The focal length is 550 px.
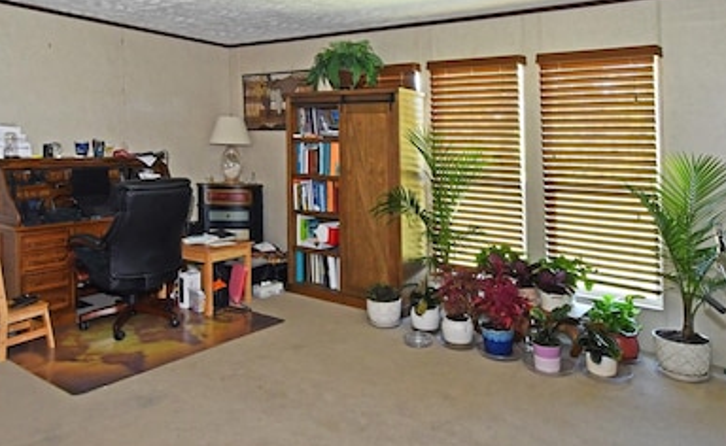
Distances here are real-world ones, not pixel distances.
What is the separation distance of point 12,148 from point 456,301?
3.56 m

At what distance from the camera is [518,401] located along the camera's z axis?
311cm

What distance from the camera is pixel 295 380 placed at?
3336mm

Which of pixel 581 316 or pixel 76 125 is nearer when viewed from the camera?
pixel 581 316

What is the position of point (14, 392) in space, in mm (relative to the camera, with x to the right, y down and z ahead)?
(-1921, 919, 3137)

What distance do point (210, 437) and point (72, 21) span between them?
376 centimetres

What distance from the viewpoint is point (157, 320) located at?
14.3 feet

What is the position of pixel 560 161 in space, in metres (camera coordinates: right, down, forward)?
(1.48, -0.47, 4.14)

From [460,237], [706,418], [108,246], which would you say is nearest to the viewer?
[706,418]

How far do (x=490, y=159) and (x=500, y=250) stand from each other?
77cm

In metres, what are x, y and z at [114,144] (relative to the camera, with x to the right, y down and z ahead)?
(-2.29, -0.74, 5.05)

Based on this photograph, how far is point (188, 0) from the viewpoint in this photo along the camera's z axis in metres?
4.06

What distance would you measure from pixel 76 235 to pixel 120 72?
1838 mm

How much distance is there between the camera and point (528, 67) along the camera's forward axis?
13.8 ft

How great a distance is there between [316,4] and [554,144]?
2115mm

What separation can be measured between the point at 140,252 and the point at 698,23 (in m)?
4.07

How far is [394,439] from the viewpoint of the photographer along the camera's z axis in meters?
2.72

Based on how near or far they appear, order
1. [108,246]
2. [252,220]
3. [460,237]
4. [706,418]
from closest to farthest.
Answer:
1. [706,418]
2. [108,246]
3. [460,237]
4. [252,220]

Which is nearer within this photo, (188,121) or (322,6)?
(322,6)

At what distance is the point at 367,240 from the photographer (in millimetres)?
4632

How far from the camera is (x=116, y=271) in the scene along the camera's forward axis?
3.86m

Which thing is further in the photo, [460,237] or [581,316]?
[460,237]

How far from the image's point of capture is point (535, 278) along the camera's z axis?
3.98 meters
